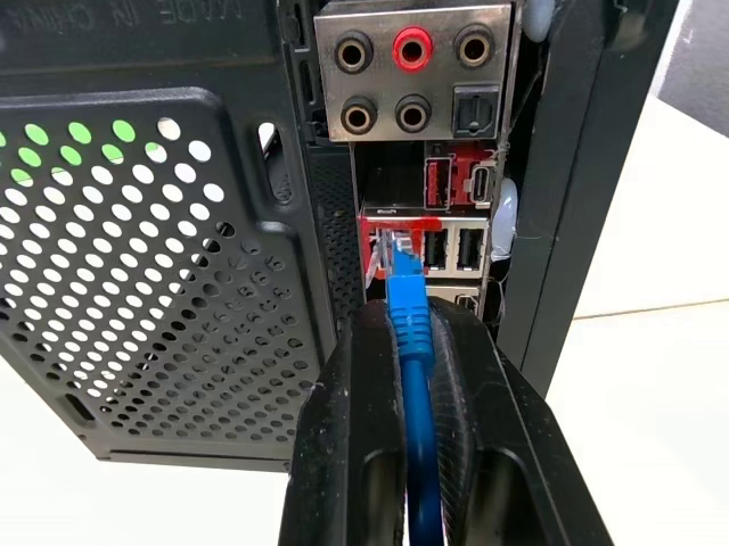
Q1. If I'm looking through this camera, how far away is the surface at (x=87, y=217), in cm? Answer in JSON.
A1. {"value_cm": 11.9}

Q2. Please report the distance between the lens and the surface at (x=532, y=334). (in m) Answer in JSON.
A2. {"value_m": 0.133}

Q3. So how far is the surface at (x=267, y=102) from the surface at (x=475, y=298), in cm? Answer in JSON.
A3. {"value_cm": 7.9}

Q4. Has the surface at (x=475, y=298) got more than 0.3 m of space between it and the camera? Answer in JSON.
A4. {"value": false}

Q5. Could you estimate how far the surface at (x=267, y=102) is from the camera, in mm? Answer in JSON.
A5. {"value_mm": 97}

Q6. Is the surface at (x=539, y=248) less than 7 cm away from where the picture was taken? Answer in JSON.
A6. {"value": false}

